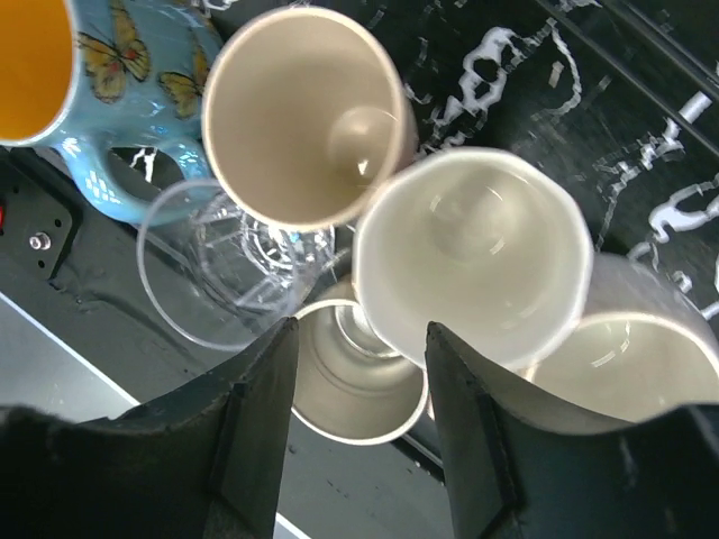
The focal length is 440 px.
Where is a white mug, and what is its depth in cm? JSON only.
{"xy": [473, 244], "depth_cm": 26.0}
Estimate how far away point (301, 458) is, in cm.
33.5
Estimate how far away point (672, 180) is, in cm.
23.1
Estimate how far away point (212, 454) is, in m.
0.068
